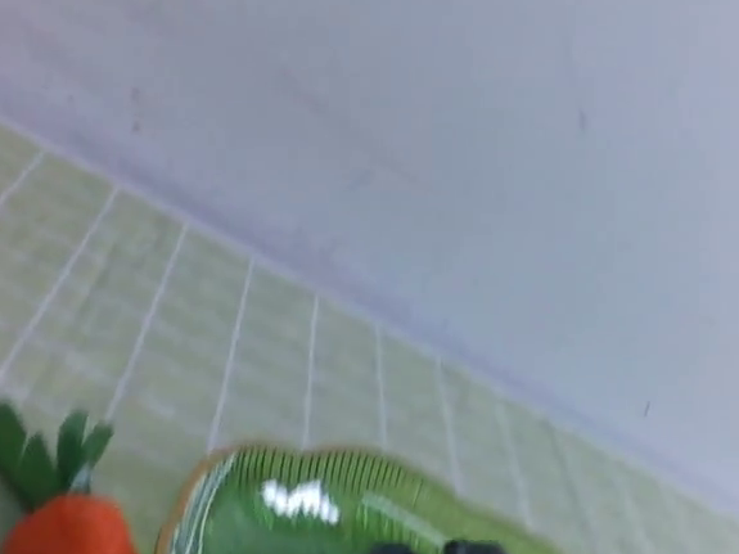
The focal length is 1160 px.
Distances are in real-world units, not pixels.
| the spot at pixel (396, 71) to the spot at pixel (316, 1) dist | 67 mm |
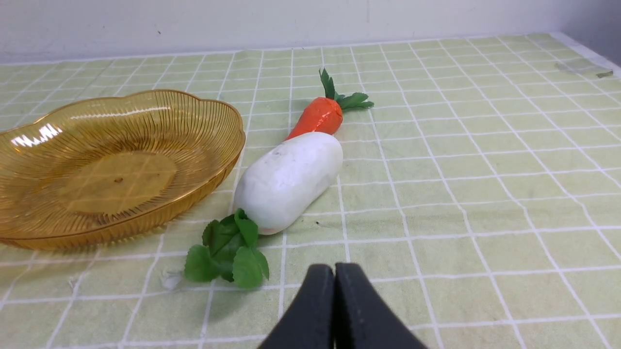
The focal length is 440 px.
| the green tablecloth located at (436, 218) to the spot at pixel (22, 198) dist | 370 mm |
